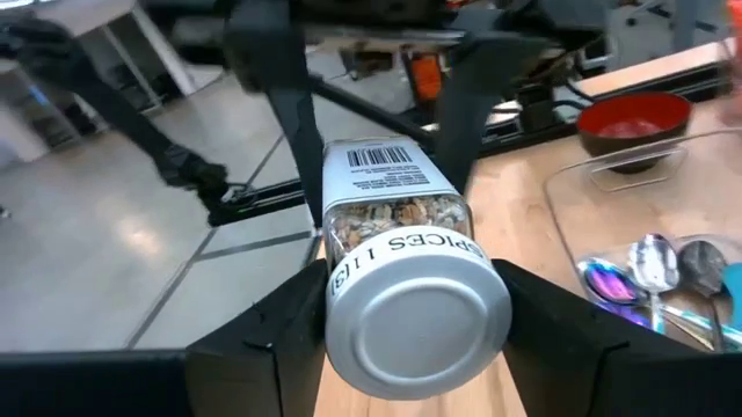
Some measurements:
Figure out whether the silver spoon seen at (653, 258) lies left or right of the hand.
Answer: right
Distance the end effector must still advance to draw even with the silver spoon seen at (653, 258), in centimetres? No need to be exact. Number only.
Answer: 19
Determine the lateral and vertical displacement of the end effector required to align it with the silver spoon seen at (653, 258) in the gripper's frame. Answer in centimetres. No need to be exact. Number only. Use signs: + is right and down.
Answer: [23, 10]
